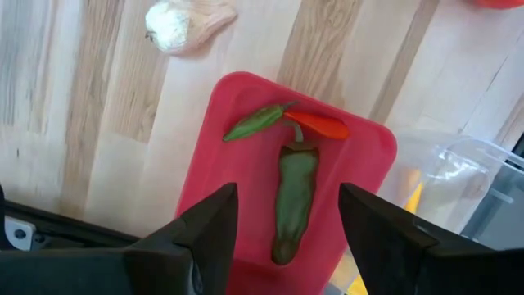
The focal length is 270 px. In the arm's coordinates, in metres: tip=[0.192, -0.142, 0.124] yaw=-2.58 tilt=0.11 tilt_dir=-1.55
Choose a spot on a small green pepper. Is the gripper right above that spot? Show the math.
Small green pepper: at (255, 121)
Spot straight below the gripper: (268, 135)
Error right in the image ~ -0.012 m
Error up in the image ~ 0.013 m
Image right, in the arm's axes = (cos(yaw), sin(yaw)) = (cos(-2.58), sin(-2.58)) = (-0.846, -0.533)
Image up, in the arm's axes = (-sin(yaw), cos(yaw)) = (0.533, -0.846)
Move = error right * image right + error up * image up = -0.012 * (-0.846, -0.533) + 0.013 * (0.533, -0.846) = (0.017, -0.005) m
Target = tip + move = (0.192, -0.142) + (0.017, -0.005) = (0.209, -0.147) m
Length of the move = sqrt(0.017**2 + (-0.005)**2) = 0.018 m
Lined up (within 0.02 m)? 0.018 < 0.02, so yes
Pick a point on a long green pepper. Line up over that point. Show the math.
Long green pepper: at (292, 197)
Spot straight below the gripper: (268, 135)
Error right in the image ~ 0.018 m
Error up in the image ~ -0.045 m
Image right, in the arm's axes = (cos(yaw), sin(yaw)) = (cos(-2.58), sin(-2.58)) = (-0.846, -0.533)
Image up, in the arm's axes = (-sin(yaw), cos(yaw)) = (0.533, -0.846)
Move = error right * image right + error up * image up = 0.018 * (-0.846, -0.533) + (-0.045) * (0.533, -0.846) = (-0.039, 0.028) m
Target = tip + move = (0.192, -0.142) + (-0.039, 0.028) = (0.153, -0.114) m
Length of the move = sqrt((-0.039)**2 + 0.028**2) = 0.048 m
Already lined up (within 0.02 m)? 0.048 >= 0.02, so no
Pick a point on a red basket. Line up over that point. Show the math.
Red basket: at (237, 156)
Spot straight below the gripper: (268, 135)
Error right in the image ~ -0.028 m
Error up in the image ~ -0.019 m
Image right, in the arm's axes = (cos(yaw), sin(yaw)) = (cos(-2.58), sin(-2.58)) = (-0.846, -0.533)
Image up, in the arm's axes = (-sin(yaw), cos(yaw)) = (0.533, -0.846)
Move = error right * image right + error up * image up = -0.028 * (-0.846, -0.533) + (-0.019) * (0.533, -0.846) = (0.014, 0.031) m
Target = tip + move = (0.192, -0.142) + (0.014, 0.031) = (0.206, -0.111) m
Length of the move = sqrt(0.014**2 + 0.031**2) = 0.034 m
Already lined up (within 0.02 m)? 0.034 >= 0.02, so no
